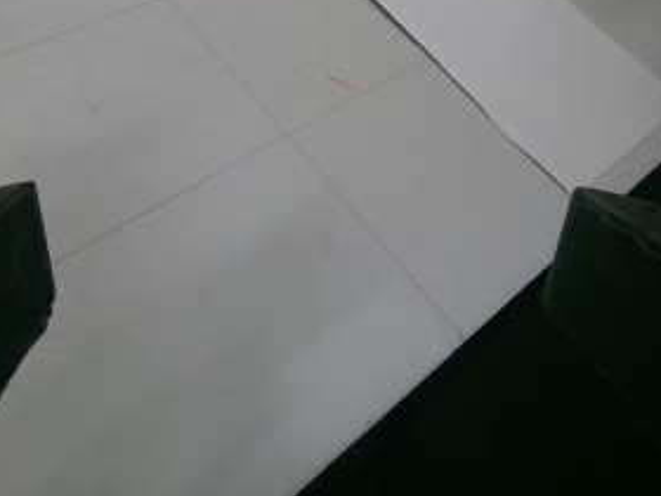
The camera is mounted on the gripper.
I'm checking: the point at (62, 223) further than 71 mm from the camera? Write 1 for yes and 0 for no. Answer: 1
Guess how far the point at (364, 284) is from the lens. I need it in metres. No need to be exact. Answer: About 0.19 m
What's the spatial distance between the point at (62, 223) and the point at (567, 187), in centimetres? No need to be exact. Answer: About 22 cm
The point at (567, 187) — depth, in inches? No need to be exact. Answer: About 10 in
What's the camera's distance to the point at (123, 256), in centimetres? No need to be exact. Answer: About 17 cm
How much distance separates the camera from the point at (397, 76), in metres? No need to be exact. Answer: About 0.25 m
